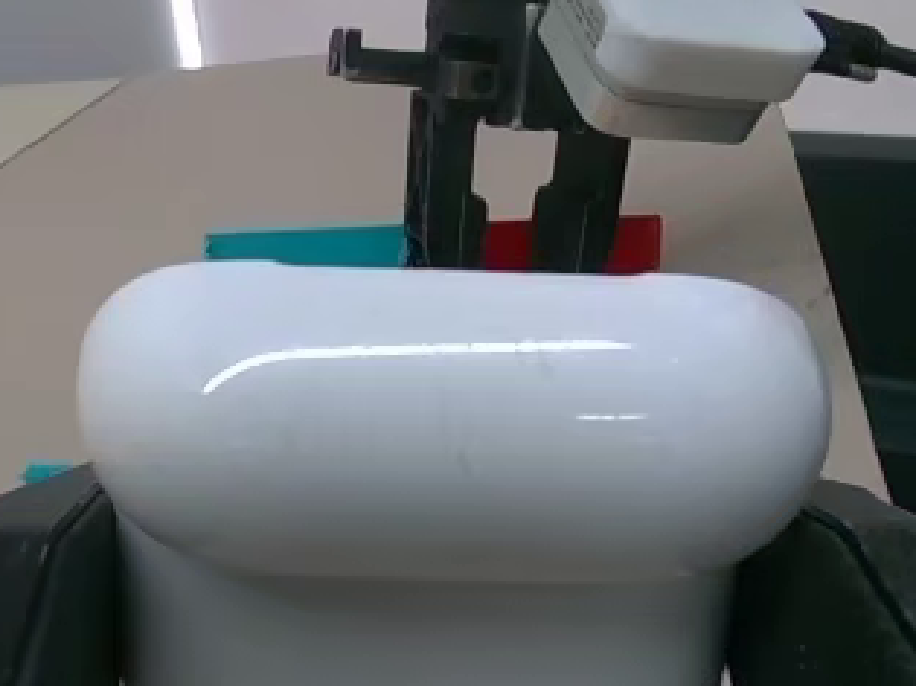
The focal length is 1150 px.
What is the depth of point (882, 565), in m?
0.075
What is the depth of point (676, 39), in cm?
20.1
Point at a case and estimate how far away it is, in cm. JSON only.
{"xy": [455, 539], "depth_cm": 7.6}
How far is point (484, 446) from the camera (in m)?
0.073
